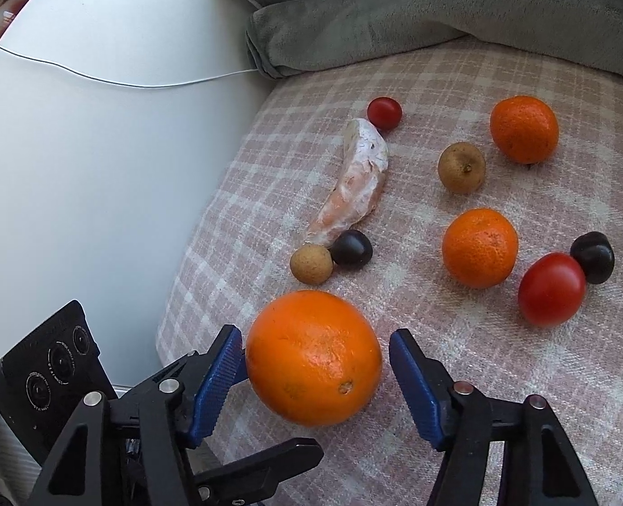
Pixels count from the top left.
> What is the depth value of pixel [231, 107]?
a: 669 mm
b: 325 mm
b
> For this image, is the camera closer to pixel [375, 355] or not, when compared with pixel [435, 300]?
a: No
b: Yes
b
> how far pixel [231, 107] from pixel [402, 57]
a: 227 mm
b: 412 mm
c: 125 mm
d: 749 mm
a
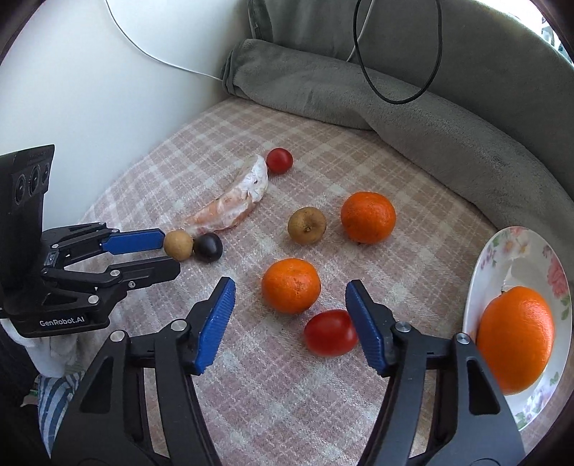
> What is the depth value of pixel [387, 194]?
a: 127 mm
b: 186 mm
b
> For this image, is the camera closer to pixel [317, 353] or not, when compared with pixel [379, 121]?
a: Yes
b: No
a
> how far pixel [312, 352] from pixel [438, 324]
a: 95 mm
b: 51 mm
a
